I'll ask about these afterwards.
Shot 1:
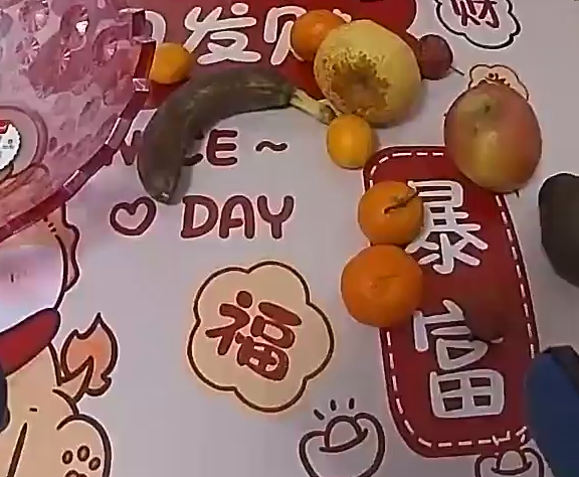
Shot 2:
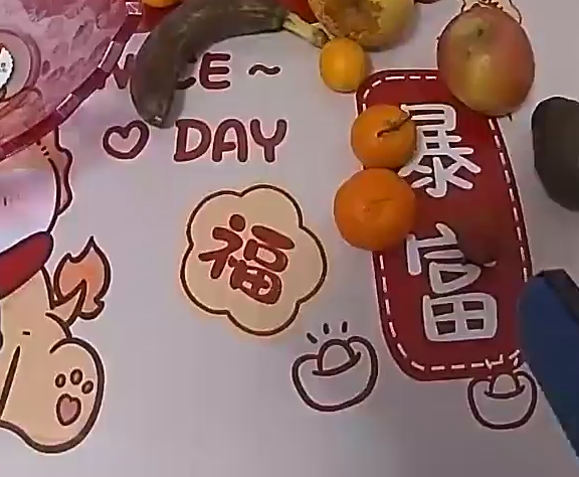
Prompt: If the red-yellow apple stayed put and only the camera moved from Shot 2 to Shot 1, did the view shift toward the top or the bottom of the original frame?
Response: the top

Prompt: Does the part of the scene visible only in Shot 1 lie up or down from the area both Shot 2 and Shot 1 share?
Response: up

